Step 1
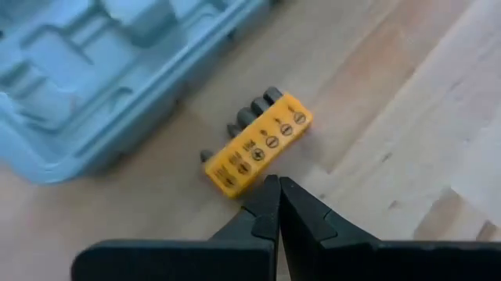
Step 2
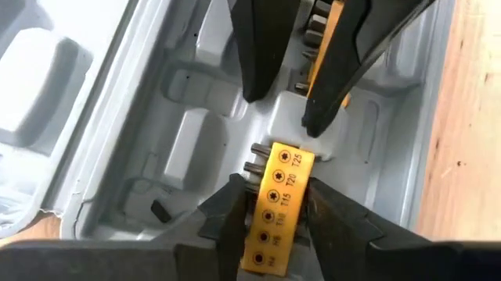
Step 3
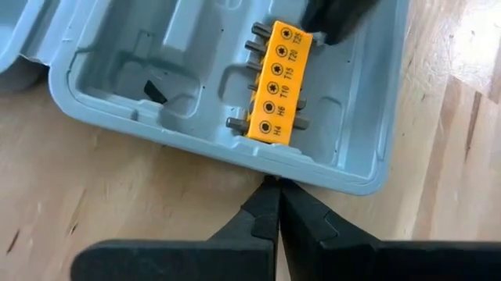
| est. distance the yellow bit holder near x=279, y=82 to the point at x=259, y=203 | 0.05 metres |
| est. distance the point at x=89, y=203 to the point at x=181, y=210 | 0.03 metres |
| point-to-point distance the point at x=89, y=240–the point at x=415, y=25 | 0.20 metres |
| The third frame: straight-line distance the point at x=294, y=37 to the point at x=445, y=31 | 0.12 metres |
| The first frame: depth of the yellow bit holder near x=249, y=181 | 0.10 metres |
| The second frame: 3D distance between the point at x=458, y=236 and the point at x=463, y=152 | 0.04 metres |
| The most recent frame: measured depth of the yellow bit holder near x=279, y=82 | 0.10 metres |
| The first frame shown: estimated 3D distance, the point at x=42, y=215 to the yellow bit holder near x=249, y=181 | 0.09 metres |
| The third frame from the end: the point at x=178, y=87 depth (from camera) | 0.11 metres |
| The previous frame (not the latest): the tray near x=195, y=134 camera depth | 0.11 metres |
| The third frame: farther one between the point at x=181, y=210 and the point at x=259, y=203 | The point at x=181, y=210 |
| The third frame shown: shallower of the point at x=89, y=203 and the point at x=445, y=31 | The point at x=89, y=203 |
